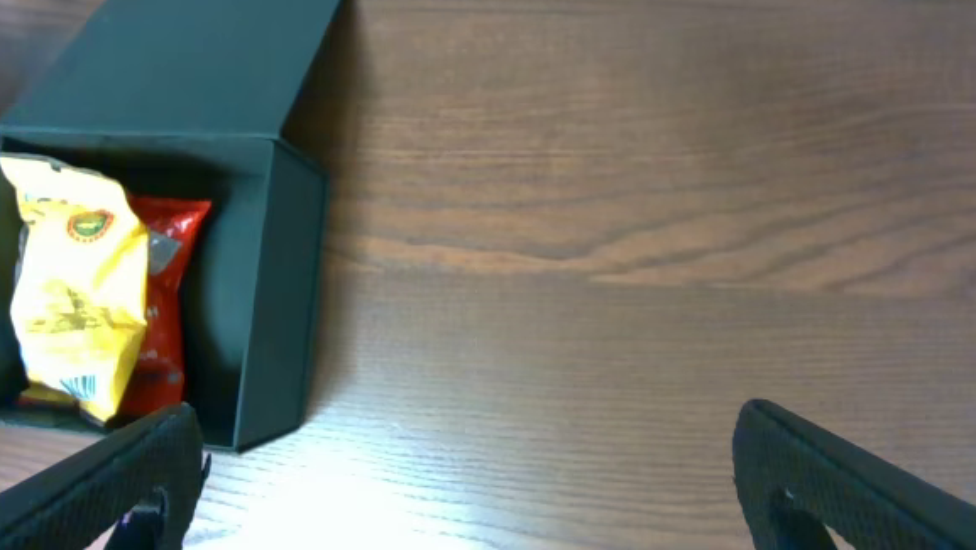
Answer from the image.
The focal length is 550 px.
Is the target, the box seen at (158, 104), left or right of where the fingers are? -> left
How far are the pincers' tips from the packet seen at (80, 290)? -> ~336 millimeters
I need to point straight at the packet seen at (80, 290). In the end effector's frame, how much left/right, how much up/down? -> 236 millimeters left, then 95 millimeters down
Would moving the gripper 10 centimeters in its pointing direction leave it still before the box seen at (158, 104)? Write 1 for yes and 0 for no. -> 1
